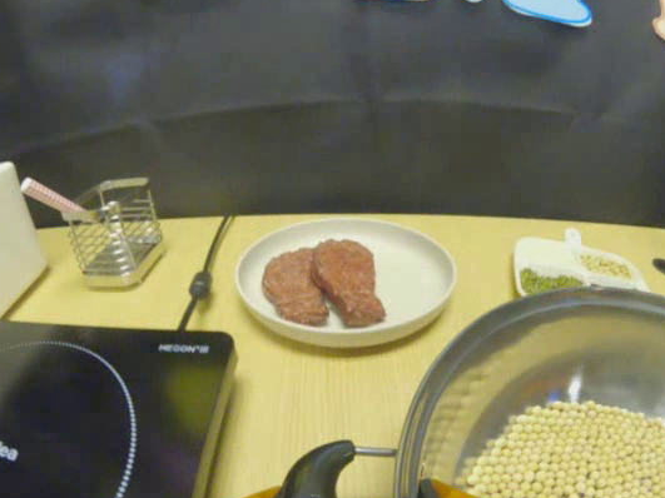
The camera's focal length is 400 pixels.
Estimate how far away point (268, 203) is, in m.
0.57
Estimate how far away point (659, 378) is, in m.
0.22
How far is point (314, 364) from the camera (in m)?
0.32
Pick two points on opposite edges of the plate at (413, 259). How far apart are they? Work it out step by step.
True size ≈ 21.5 cm
Edge pixels: (237, 282), (453, 282)
Apparent size = 453 - 237 = 216 px
